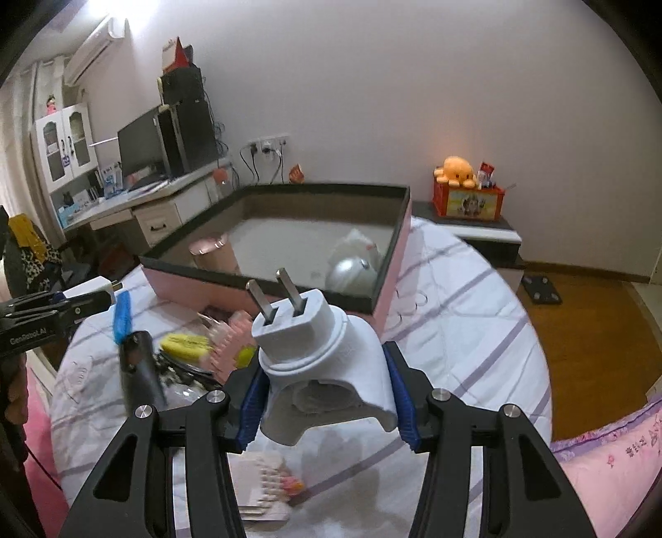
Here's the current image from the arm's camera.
1. Point (199, 112) or point (384, 480), farther from camera?
point (199, 112)
2. Point (214, 97) from point (524, 202), distance, in cm? A rough figure will do. Digits only.
183
3. How far does the camera sit from point (524, 202), in cm? A rough figure will do. Digits only.
107
4. Give me the range from the camera to point (515, 202). (Unit: cm) A rough figure will do. Digits only.
108
